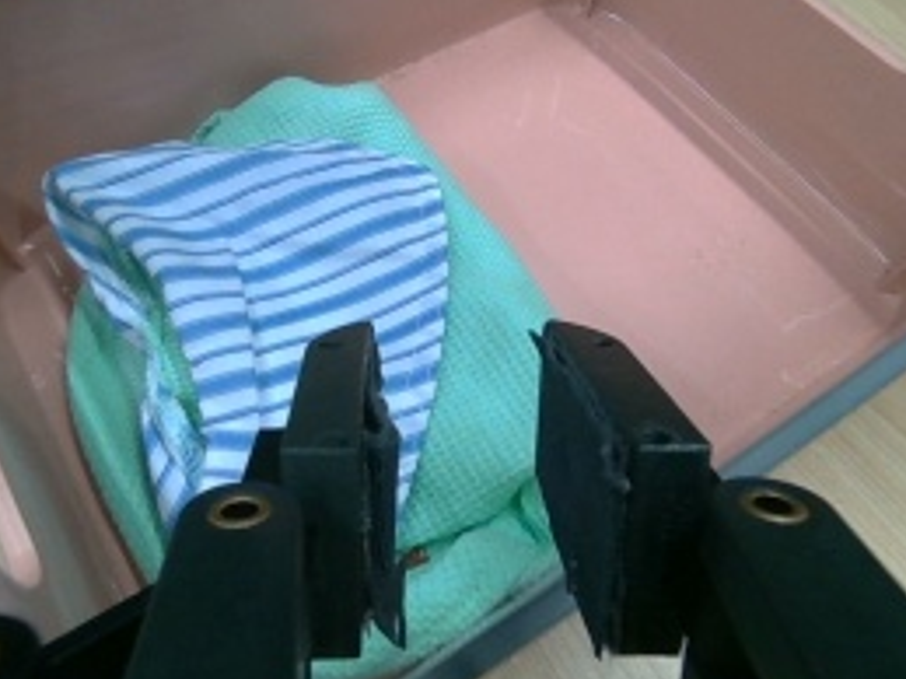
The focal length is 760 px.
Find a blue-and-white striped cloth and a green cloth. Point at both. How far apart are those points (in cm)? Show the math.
Blue-and-white striped cloth: pixel (285, 236), depth ≈ 21.0 cm
Green cloth: pixel (473, 523), depth ≈ 18.5 cm
Gap across the image ≈ 8.8 cm
Depth gap = 21.0 - 18.5 = 2.5 cm
Straight-line distance = sqrt(gap across the image^2 + depth gap^2) = sqrt(8.8^2 + 2.5^2) = 9.1 cm
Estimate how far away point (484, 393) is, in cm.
19.2
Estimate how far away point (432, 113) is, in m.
0.273
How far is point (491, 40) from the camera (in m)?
0.292
